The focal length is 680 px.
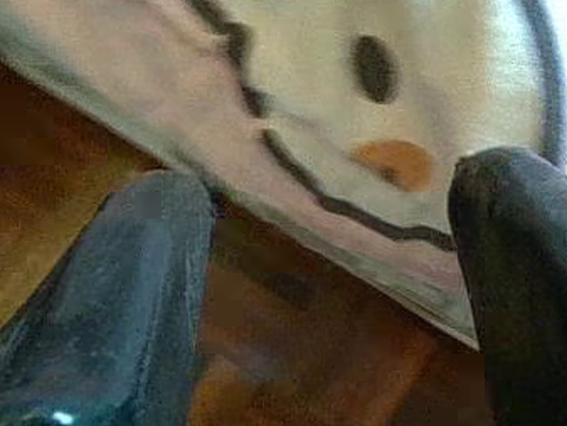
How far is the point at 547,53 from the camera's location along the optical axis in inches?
9.93

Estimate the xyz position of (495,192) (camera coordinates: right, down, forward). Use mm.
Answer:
(27, -3, 85)

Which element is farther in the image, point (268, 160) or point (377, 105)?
point (268, 160)

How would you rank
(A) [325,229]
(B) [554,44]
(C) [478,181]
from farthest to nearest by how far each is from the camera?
(A) [325,229] → (B) [554,44] → (C) [478,181]

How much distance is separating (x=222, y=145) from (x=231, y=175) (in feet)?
0.08

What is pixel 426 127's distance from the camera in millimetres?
270

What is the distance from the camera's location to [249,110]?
0.30m

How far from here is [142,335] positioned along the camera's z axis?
0.06 m

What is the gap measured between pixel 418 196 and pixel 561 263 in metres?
0.23

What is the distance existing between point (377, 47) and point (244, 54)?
56mm

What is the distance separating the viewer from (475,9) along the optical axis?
9.86 inches

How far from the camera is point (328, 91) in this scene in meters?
0.28

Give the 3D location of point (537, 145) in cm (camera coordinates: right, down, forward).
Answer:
(9.8, -2.6, 25.7)

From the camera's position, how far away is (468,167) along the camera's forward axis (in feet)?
0.32

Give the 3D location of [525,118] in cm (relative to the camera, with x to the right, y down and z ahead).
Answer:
(9.3, -3.6, 25.6)

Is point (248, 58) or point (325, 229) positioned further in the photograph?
point (325, 229)

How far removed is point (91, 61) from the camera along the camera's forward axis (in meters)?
0.33

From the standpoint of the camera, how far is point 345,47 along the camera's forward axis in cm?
26.6

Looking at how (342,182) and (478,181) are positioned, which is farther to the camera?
(342,182)

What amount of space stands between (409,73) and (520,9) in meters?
0.05

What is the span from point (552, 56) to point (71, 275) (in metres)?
0.23

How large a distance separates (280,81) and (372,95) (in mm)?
40

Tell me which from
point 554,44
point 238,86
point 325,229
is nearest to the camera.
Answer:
point 554,44
